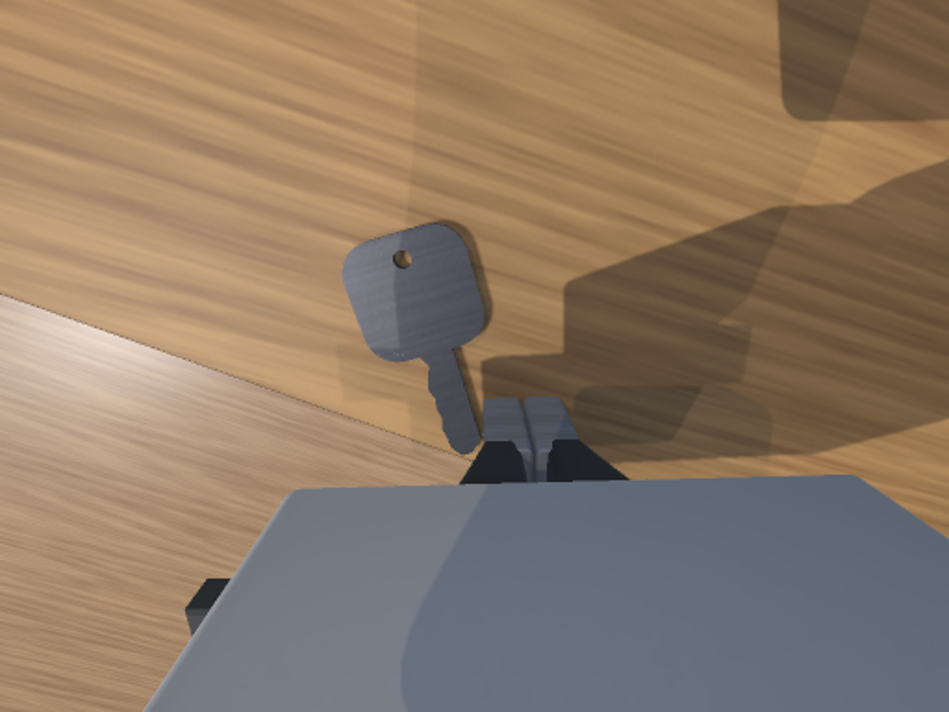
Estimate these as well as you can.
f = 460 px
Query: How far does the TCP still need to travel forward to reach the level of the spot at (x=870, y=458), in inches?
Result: 0.2 inches
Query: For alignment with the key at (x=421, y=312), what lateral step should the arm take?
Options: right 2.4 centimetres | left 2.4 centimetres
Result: left 2.4 centimetres
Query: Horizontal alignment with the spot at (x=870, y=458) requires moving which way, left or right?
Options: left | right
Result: right
